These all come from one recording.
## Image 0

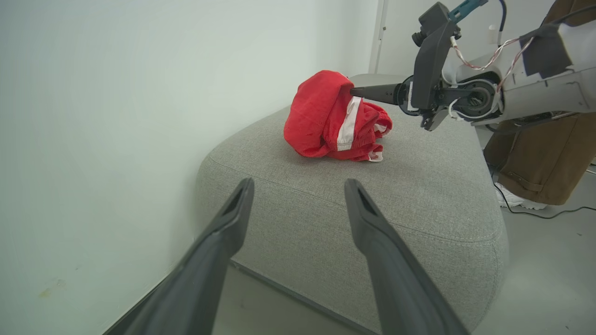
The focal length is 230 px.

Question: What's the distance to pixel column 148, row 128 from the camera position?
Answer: 0.386 m

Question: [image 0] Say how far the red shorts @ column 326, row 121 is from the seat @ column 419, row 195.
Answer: 0.171 m

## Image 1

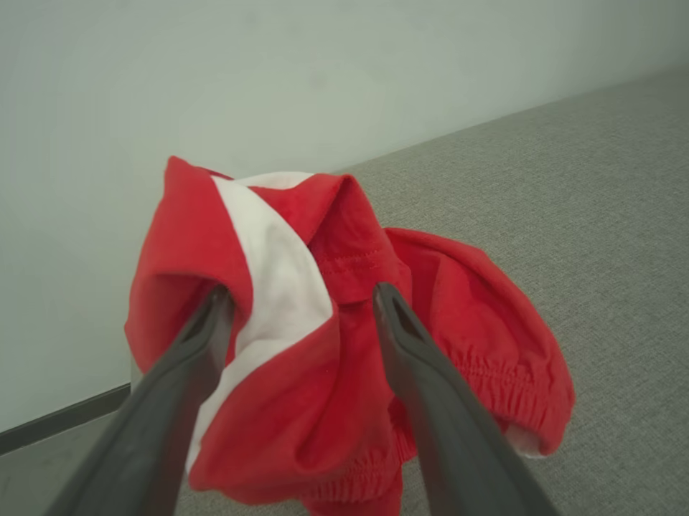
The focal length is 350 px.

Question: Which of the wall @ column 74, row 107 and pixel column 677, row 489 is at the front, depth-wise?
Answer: pixel column 677, row 489

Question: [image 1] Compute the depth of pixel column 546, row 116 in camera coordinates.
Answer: 0.372 m

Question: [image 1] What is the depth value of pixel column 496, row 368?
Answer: 0.136 m

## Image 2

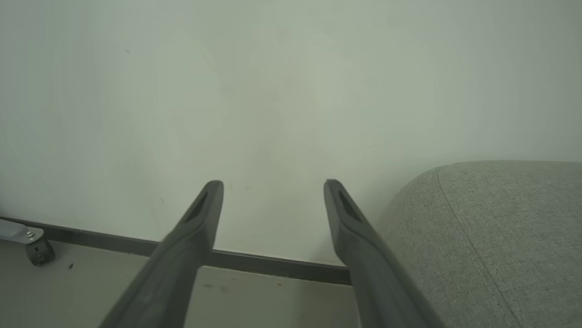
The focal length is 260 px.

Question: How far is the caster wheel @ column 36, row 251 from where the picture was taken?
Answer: 0.495 m

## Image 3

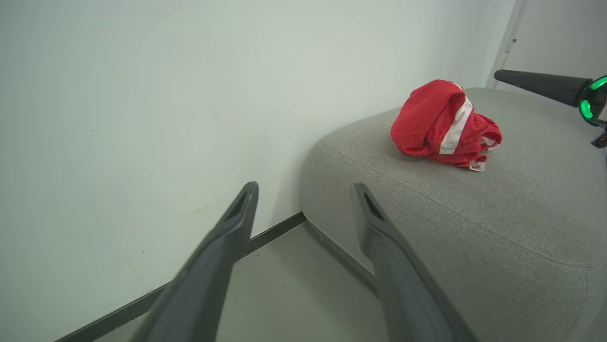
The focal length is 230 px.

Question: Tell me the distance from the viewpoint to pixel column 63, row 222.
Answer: 0.340 m

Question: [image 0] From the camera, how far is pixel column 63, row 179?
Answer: 0.294 m

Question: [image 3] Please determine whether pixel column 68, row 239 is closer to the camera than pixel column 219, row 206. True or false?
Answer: true

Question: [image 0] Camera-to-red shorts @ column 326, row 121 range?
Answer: 0.346 m

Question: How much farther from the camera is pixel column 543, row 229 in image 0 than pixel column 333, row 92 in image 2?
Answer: 0.438 m

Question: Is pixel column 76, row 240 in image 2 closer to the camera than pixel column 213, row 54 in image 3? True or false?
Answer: false

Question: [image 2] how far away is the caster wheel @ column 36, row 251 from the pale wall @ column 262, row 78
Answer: 0.606 m

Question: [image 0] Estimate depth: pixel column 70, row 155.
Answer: 0.295 m

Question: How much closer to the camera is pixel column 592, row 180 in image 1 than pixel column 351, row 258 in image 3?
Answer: 0.253 m

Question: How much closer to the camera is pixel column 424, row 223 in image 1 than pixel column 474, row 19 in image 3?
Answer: 0.678 m

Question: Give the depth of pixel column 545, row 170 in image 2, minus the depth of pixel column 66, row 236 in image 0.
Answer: -0.079 m

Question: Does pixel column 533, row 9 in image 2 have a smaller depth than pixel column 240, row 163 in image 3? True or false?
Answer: true

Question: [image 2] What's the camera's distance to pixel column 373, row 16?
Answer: 0.264 m

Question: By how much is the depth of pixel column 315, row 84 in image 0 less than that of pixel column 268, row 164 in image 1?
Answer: 0.063 m

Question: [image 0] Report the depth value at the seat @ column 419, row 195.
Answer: 0.323 m

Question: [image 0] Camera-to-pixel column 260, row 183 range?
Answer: 0.384 m

